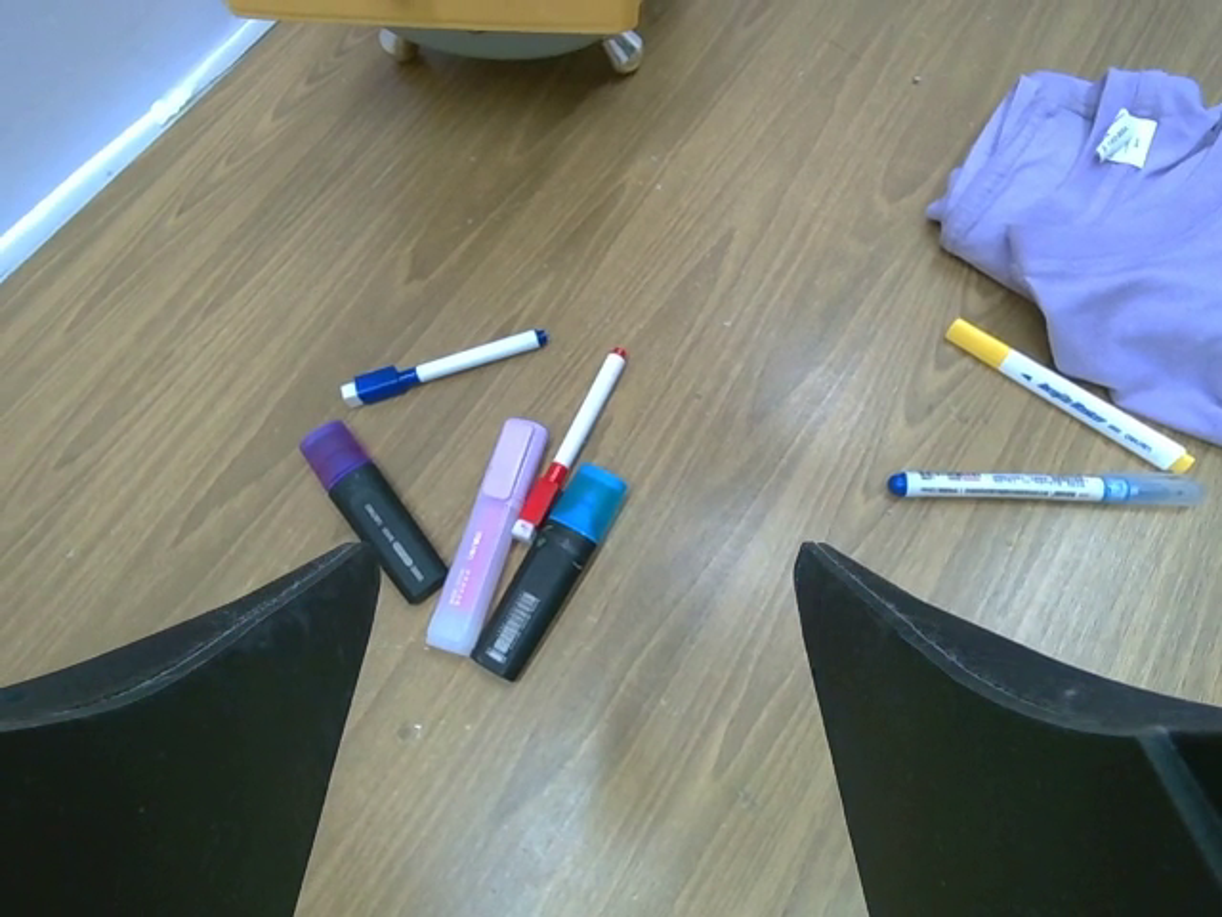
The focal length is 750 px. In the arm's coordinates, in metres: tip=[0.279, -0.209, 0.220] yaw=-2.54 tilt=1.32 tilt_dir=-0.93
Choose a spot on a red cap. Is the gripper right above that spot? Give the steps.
Red cap: at (543, 497)
Spot straight below the gripper: (661, 702)
Gap right in the picture: about -0.053 m
Gap up in the picture: about 0.094 m
Picture right, in the arm's axes = (cos(yaw), sin(yaw)) = (cos(-2.54), sin(-2.54)) = (-0.824, -0.566)
Picture up, in the arm's axes = (-sin(yaw), cos(yaw)) = (0.566, -0.824)
Move = gap right * picture right + gap up * picture up = -0.053 * (-0.824, -0.566) + 0.094 * (0.566, -0.824) = (0.097, -0.047) m
Target = tip + move = (0.279, -0.209) + (0.097, -0.047) = (0.376, -0.256) m
Length of the move = sqrt(0.097^2 + (-0.047)^2) = 0.108 m
Lined up (within 0.02 m)? 0.108 >= 0.02, so no
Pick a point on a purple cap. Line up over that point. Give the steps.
Purple cap: at (335, 453)
Spot straight below the gripper: (661, 702)
Gap right in the picture: about -0.160 m
Gap up in the picture: about 0.120 m
Picture right, in the arm's axes = (cos(yaw), sin(yaw)) = (cos(-2.54), sin(-2.54)) = (-0.824, -0.566)
Picture up, in the arm's axes = (-sin(yaw), cos(yaw)) = (0.566, -0.824)
Move = gap right * picture right + gap up * picture up = -0.160 * (-0.824, -0.566) + 0.120 * (0.566, -0.824) = (0.200, -0.008) m
Target = tip + move = (0.279, -0.209) + (0.200, -0.008) = (0.479, -0.217) m
Length of the move = sqrt(0.200^2 + (-0.008)^2) = 0.200 m
Lined up before moving (within 0.02 m)? 0.200 >= 0.02, so no
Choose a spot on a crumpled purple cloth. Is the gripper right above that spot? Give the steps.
Crumpled purple cloth: at (1117, 211)
Spot straight below the gripper: (661, 702)
Gap right in the picture: about 0.235 m
Gap up in the picture: about 0.223 m
Picture right, in the arm's axes = (cos(yaw), sin(yaw)) = (cos(-2.54), sin(-2.54)) = (-0.824, -0.566)
Picture up, in the arm's axes = (-sin(yaw), cos(yaw)) = (0.566, -0.824)
Move = gap right * picture right + gap up * picture up = 0.235 * (-0.824, -0.566) + 0.223 * (0.566, -0.824) = (-0.067, -0.317) m
Target = tip + move = (0.279, -0.209) + (-0.067, -0.317) = (0.212, -0.526) m
Length of the move = sqrt((-0.067)^2 + (-0.317)^2) = 0.324 m
Lined up (within 0.02 m)? 0.324 >= 0.02, so no
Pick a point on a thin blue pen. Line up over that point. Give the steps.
Thin blue pen: at (1041, 488)
Spot straight below the gripper: (661, 702)
Gap right in the picture: about 0.177 m
Gap up in the picture: about 0.088 m
Picture right, in the arm's axes = (cos(yaw), sin(yaw)) = (cos(-2.54), sin(-2.54)) = (-0.824, -0.566)
Picture up, in the arm's axes = (-sin(yaw), cos(yaw)) = (0.566, -0.824)
Move = gap right * picture right + gap up * picture up = 0.177 * (-0.824, -0.566) + 0.088 * (0.566, -0.824) = (-0.096, -0.173) m
Target = tip + move = (0.279, -0.209) + (-0.096, -0.173) = (0.183, -0.382) m
Length of the move = sqrt((-0.096)^2 + (-0.173)^2) = 0.198 m
Lined up before moving (within 0.02 m)? 0.198 >= 0.02, so no
